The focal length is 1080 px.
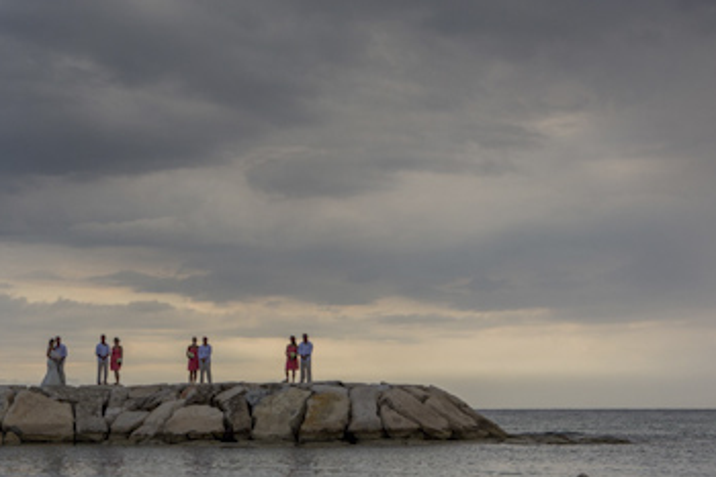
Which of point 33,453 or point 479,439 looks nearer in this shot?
point 33,453

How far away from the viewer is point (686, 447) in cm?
6383

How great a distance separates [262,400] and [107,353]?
7.31 meters

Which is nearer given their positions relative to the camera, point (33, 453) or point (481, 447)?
point (33, 453)

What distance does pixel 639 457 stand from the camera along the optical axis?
49.0 m

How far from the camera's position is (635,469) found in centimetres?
4039

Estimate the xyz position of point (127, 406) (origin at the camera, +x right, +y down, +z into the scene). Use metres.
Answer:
(-9.90, 7.23, 45.86)

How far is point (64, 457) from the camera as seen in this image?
37745 mm

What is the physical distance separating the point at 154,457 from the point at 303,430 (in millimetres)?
8613

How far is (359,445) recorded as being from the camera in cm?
4563

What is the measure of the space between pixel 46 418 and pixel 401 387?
15923 mm

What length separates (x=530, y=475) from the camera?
118 feet

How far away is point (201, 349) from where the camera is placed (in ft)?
156

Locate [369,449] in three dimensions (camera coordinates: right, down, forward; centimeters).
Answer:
(44, 853, 4362)

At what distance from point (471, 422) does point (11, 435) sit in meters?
21.0

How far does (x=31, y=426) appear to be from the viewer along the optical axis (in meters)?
44.0

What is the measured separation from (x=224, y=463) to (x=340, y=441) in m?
10.9

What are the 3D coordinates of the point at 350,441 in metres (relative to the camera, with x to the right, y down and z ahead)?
(-0.32, 8.63, 45.86)

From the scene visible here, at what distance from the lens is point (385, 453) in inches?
1645

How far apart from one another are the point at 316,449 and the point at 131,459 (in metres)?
8.75
